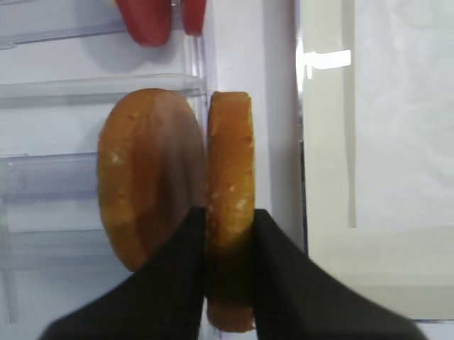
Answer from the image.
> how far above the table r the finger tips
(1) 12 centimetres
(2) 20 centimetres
(1) 12 centimetres
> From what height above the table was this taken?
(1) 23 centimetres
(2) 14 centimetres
(1) 23 centimetres
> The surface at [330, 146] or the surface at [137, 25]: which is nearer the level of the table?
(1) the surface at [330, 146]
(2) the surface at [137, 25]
(1) the surface at [330, 146]
